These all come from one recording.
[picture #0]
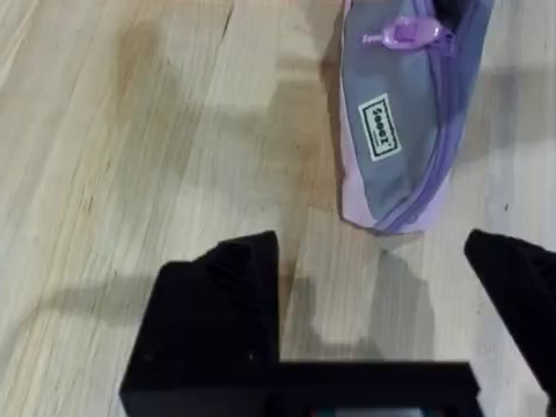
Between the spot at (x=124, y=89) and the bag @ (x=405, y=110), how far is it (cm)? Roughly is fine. About 20 cm
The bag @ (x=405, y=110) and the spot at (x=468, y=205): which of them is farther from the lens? The spot at (x=468, y=205)
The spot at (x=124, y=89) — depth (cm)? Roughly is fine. About 31 cm
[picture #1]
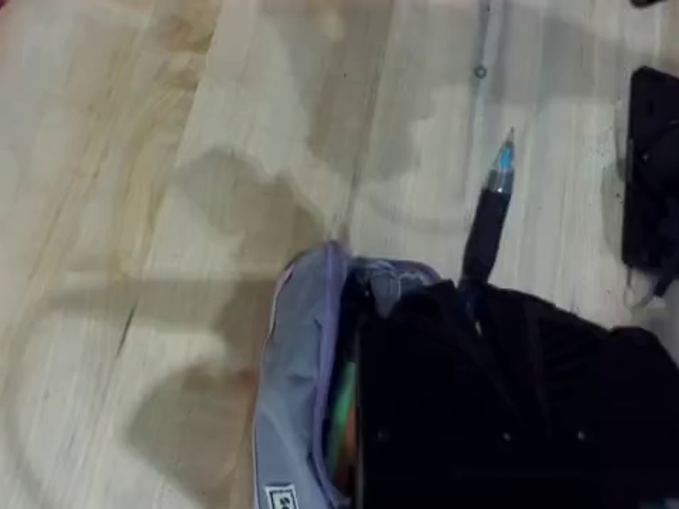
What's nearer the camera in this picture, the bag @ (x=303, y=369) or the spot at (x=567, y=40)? The bag @ (x=303, y=369)
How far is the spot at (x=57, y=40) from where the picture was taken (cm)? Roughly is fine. About 37 cm
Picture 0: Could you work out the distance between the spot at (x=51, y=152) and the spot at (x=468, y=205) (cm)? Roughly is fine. About 31 cm
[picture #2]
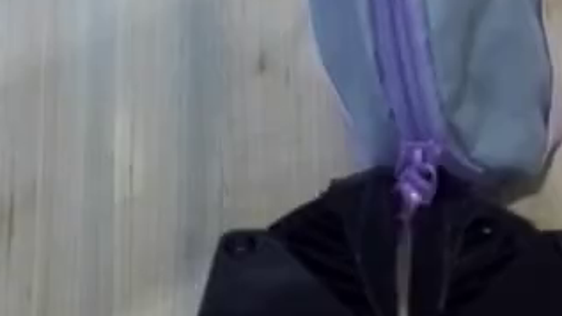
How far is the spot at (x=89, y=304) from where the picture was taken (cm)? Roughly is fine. About 31 cm
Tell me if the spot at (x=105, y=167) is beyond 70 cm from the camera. No
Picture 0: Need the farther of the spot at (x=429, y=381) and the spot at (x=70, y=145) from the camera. The spot at (x=70, y=145)
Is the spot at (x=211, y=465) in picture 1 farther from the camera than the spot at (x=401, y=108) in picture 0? Yes
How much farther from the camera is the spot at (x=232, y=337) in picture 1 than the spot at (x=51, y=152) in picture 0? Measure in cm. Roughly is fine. 7 cm
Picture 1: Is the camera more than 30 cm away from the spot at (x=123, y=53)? Yes
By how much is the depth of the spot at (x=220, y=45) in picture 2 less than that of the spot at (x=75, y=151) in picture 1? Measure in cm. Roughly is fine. 7 cm
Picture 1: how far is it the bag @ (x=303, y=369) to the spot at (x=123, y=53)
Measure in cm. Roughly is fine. About 27 cm
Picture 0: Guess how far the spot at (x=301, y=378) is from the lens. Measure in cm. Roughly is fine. About 10 cm
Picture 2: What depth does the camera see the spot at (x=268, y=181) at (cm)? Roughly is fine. About 28 cm
